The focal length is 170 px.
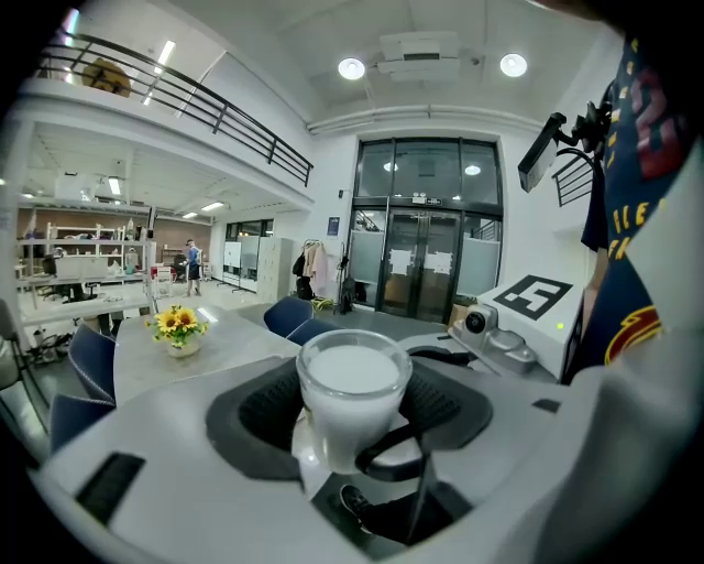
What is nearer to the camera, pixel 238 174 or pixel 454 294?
pixel 238 174

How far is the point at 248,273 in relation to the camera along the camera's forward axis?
5.058 meters

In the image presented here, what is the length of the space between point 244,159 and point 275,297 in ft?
10.803

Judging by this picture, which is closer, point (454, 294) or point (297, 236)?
point (454, 294)

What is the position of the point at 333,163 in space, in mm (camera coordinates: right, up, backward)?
(-467, 3058, -3898)

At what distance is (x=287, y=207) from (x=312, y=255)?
1830 millimetres

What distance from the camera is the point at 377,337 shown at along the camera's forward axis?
91 mm

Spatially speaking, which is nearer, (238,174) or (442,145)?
(238,174)

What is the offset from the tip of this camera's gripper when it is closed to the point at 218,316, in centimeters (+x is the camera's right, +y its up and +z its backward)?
(-79.2, -17.4, -70.3)

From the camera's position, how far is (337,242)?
12.626 ft

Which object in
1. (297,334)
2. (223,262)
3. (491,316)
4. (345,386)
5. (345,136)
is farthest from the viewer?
(223,262)

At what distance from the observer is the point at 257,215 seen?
16.092 ft

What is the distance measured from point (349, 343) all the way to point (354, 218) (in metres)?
4.272

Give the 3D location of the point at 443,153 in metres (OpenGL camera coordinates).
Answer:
(2.279, 3.076, -3.210)

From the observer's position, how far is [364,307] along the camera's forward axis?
4.071 m

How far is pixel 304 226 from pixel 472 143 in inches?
193.55

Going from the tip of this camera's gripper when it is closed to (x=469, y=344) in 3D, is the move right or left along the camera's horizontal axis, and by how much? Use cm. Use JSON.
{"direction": "right", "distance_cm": 9.3}

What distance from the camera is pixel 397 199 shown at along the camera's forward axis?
141.21 inches

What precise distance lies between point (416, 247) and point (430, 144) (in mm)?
2752

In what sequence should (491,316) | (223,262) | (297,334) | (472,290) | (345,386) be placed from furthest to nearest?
(223,262) > (472,290) > (297,334) > (491,316) > (345,386)

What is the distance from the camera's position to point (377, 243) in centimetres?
386.6

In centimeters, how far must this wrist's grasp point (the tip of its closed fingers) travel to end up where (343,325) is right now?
298.8

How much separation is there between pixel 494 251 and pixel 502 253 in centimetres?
17.6

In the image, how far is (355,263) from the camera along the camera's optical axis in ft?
13.398

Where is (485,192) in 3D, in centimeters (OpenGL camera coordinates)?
(306.5, 196.7, -292.5)

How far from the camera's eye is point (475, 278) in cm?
313.0

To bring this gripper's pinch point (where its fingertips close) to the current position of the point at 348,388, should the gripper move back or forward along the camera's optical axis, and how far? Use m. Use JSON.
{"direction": "back", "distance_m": 0.044}
